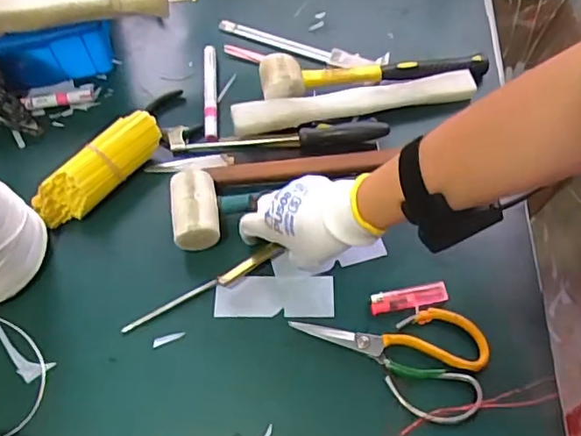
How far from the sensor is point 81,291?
0.566 metres

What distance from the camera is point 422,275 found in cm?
55.8

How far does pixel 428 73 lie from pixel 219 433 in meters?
0.480

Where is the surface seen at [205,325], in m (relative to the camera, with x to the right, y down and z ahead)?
(-0.084, 0.107, 0.534)

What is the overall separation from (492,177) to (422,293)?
20.9 centimetres

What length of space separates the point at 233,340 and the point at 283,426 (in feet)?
0.309

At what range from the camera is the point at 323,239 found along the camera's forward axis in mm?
484

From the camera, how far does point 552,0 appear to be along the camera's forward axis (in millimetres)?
1288

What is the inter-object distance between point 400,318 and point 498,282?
0.120m

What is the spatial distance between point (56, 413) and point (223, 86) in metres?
0.437

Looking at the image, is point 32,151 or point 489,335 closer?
point 489,335

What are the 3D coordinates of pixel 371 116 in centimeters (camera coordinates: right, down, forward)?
(9.9, -12.4, 65.8)

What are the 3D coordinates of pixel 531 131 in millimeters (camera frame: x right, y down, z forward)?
(148, -53, 330)

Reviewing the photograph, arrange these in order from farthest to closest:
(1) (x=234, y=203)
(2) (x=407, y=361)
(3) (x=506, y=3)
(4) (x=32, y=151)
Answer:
(3) (x=506, y=3) → (4) (x=32, y=151) → (1) (x=234, y=203) → (2) (x=407, y=361)

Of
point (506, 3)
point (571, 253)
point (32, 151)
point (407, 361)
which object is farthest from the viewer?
point (571, 253)

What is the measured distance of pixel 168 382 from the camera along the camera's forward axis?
509 millimetres

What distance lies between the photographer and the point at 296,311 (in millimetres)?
543

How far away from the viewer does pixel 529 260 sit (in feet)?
1.875

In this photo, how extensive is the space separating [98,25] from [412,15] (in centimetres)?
43.3

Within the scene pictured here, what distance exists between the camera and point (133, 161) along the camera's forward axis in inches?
23.94

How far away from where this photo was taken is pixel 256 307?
0.546 metres

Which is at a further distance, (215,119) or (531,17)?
(531,17)

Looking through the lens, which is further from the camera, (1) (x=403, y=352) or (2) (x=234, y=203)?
(2) (x=234, y=203)
